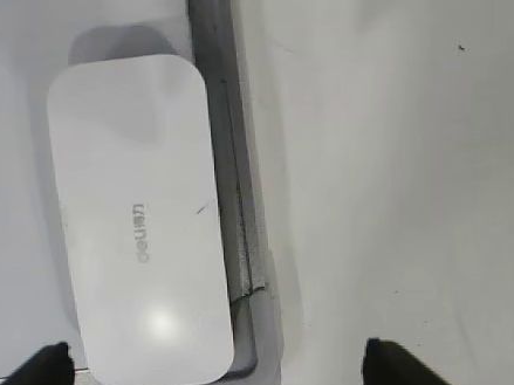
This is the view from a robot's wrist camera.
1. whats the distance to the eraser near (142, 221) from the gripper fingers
~0.113 metres
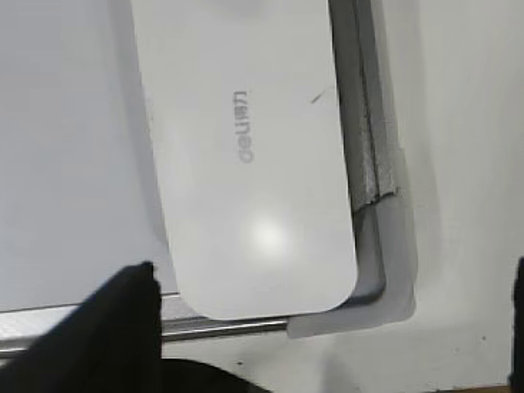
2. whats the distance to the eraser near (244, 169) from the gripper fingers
~0.111 metres
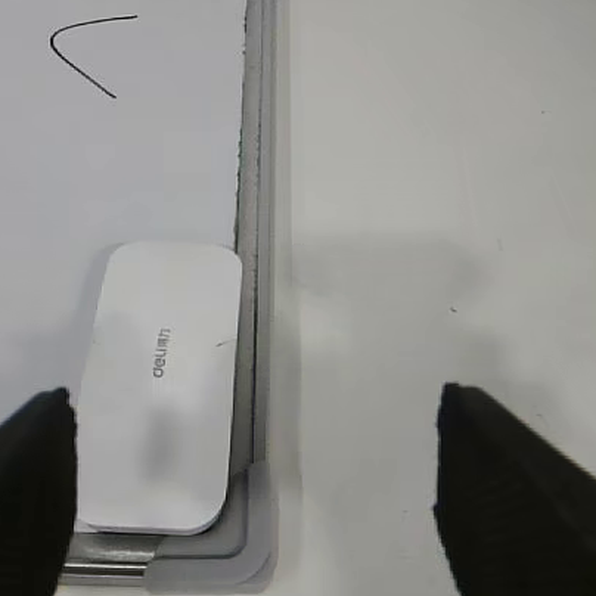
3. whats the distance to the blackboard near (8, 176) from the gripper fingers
~0.322 metres
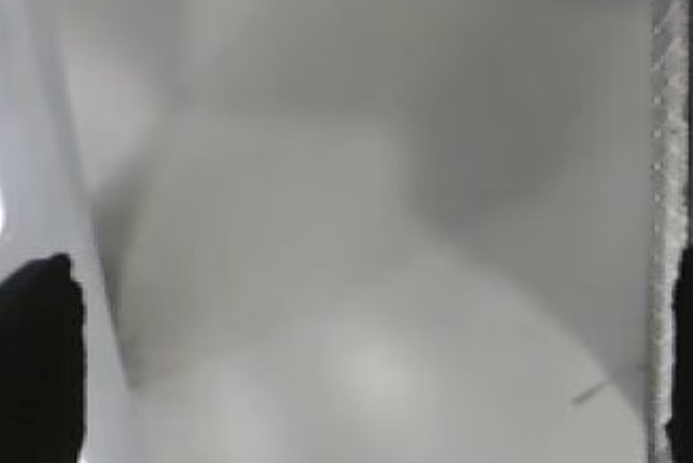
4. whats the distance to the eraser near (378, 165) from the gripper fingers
~0.020 metres
